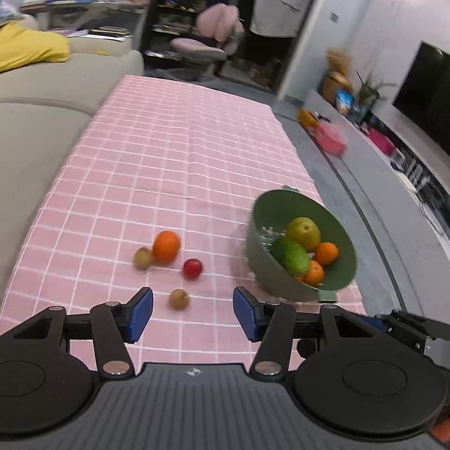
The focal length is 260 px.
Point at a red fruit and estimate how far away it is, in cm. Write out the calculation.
Location: (192, 268)
Edges: (181, 269), (203, 269)
Apparent size = 203 - 181 = 22 px
Real size ≈ 2.9 cm
Depth = focal length · real size / apparent size = 260 · 2.9 / 22 = 34.3 cm
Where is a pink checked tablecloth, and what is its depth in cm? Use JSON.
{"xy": [185, 149], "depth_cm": 57.4}
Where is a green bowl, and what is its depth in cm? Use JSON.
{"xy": [264, 222], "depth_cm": 44.3}
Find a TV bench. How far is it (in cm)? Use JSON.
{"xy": [365, 145], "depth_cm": 162.4}
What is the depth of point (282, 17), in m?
2.30
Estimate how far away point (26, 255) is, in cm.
31.0
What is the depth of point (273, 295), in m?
0.37
